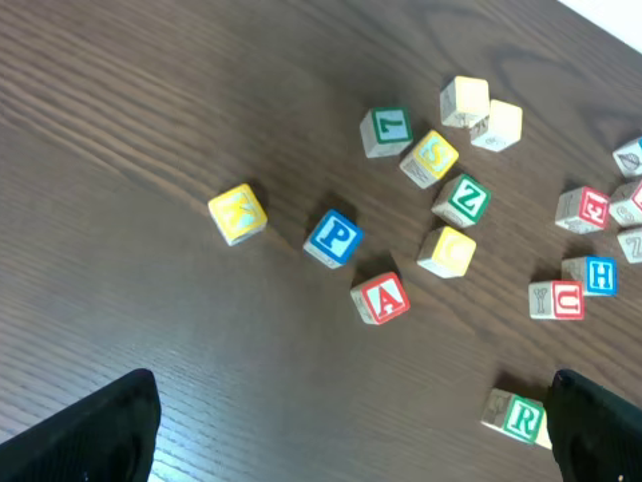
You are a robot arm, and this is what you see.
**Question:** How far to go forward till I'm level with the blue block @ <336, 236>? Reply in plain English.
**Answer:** 8.3 inches ahead.

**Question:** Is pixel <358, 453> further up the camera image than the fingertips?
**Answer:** No.

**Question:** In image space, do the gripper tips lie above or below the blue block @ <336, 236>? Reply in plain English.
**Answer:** In the camera image, the gripper tips are below the blue block @ <336, 236>.

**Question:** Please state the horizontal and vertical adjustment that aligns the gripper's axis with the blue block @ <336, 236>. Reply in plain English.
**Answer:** The gripper should go 0.4 inches to the left and 2.4 inches down.

